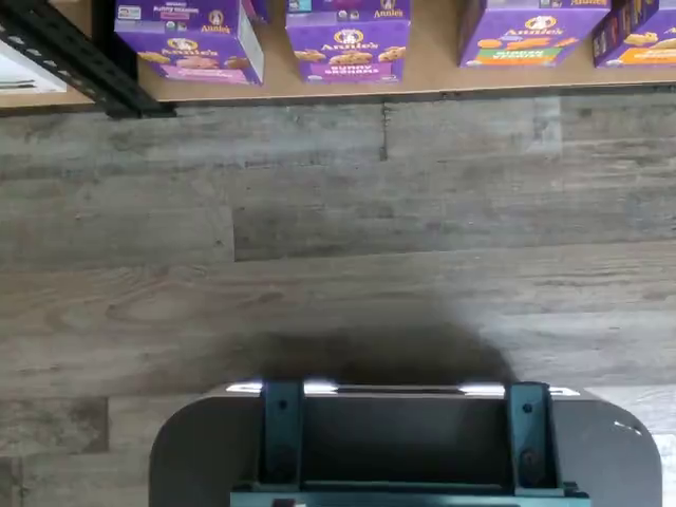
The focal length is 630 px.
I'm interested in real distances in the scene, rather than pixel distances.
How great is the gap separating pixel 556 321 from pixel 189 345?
21.73 inches

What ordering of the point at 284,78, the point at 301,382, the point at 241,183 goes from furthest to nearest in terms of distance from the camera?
the point at 241,183 > the point at 284,78 > the point at 301,382

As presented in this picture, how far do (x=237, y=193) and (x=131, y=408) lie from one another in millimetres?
362

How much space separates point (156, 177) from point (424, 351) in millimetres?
486

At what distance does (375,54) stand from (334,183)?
232 millimetres

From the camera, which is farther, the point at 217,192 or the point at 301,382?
the point at 217,192

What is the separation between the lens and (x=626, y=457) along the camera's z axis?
24.08 inches

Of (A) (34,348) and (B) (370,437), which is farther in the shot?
(A) (34,348)

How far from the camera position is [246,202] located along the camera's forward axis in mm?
975

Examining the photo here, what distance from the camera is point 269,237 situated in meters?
0.971

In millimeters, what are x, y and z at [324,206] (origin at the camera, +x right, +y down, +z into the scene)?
(-34, -89, 970)

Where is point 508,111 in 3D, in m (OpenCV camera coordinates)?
(0.244, -0.232, 0.968)

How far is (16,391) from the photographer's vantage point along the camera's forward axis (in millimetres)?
977

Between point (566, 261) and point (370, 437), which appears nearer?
point (370, 437)

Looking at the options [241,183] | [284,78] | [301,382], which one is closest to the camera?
[301,382]

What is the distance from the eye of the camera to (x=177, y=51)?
30.17 inches

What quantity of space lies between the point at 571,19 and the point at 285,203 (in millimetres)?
464

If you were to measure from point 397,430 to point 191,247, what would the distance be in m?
0.491

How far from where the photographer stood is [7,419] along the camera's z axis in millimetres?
976

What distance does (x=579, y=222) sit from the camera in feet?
3.138

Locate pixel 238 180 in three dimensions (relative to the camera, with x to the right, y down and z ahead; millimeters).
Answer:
(-167, -130, 977)

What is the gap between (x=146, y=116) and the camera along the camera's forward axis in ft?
3.239

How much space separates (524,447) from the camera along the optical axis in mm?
587
